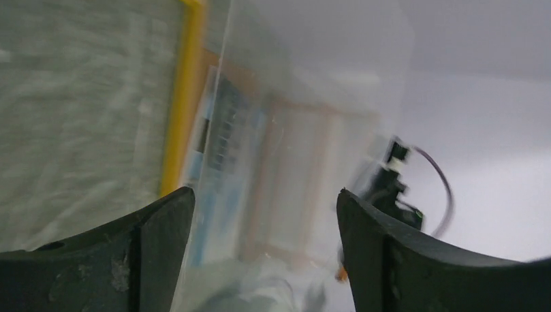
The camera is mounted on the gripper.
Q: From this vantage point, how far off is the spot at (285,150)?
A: 1.023 meters.
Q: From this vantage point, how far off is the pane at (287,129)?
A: 1.021 meters.
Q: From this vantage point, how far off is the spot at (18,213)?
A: 0.290 meters.
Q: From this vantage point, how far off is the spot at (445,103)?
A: 0.888 meters.
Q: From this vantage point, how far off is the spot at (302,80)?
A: 1.031 meters.
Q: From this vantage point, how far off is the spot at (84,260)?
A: 0.065 meters.
